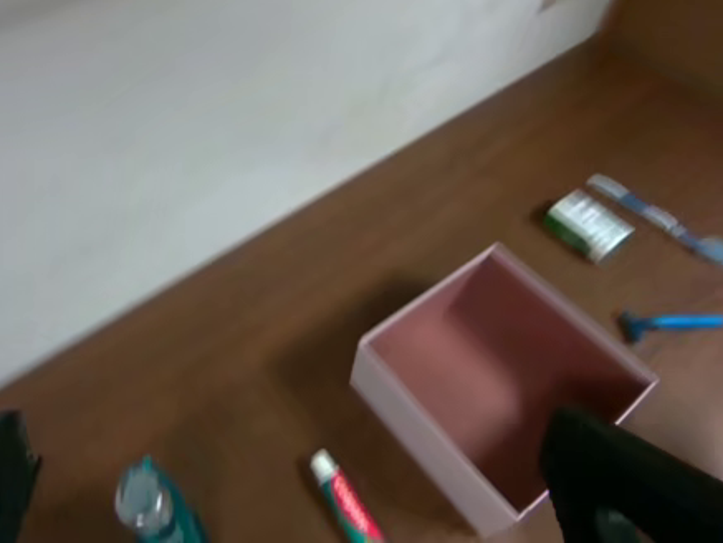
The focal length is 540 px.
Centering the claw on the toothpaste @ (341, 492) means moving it 4.5 centimetres right and 34.9 centimetres down.
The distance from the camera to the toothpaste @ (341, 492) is 49.4 centimetres.
